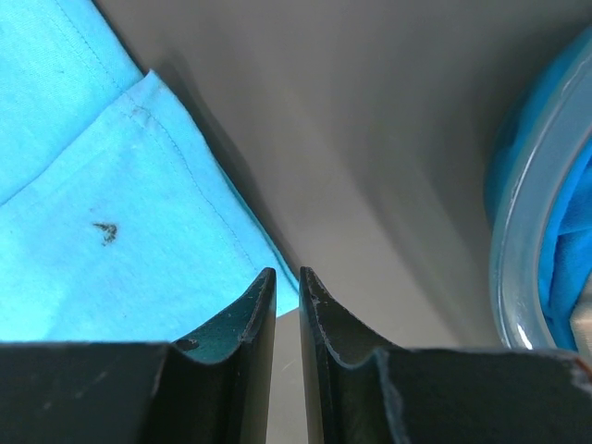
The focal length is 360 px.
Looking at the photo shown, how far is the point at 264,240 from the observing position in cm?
16.8

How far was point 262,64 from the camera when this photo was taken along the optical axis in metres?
0.141

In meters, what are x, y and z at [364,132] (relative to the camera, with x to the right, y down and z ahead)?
(0.029, -0.038, 0.151)

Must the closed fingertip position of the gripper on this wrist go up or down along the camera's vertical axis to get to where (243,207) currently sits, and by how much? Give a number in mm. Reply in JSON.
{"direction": "up", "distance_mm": 28}

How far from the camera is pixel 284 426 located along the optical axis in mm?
223

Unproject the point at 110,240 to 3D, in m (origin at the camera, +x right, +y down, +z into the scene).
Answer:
(-0.088, 0.008, 0.171)

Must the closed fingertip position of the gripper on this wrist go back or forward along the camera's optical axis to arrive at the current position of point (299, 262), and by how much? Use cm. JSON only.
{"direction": "forward", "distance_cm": 2.7}

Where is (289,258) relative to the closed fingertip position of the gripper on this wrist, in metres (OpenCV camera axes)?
(0.001, -0.004, 0.026)

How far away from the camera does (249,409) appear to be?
0.063 meters

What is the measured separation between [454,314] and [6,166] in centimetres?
22.4

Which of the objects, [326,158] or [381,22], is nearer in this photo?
[381,22]

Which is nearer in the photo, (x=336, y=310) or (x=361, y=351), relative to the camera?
(x=361, y=351)

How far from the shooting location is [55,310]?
0.614ft

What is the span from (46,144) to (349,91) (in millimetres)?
131

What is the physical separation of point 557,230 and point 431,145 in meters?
0.058

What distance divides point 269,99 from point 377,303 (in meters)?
0.111

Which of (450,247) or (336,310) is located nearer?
(336,310)

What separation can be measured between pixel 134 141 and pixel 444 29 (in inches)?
5.15

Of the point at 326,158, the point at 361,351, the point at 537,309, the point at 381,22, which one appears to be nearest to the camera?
the point at 361,351

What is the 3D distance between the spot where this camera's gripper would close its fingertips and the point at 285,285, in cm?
3.0

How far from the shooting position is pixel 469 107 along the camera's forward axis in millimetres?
146

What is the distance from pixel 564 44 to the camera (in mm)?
136

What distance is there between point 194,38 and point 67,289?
13.7 cm

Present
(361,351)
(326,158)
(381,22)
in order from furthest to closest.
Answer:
(326,158)
(381,22)
(361,351)

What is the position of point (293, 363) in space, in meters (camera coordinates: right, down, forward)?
(-0.001, 0.078, 0.202)

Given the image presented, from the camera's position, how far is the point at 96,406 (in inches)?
1.19

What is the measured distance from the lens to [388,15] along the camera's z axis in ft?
0.439
